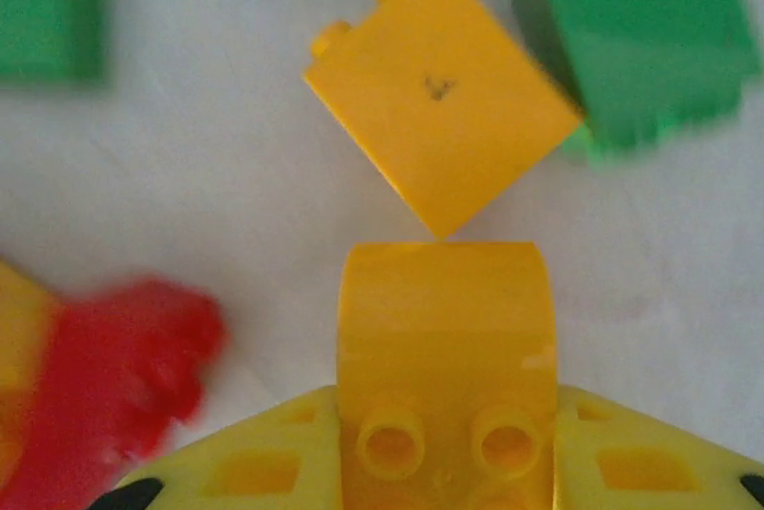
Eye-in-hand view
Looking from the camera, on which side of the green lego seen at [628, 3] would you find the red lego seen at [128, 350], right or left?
left
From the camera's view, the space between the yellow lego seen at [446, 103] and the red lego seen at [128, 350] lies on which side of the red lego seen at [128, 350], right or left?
right
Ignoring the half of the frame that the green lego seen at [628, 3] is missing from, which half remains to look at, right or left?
right
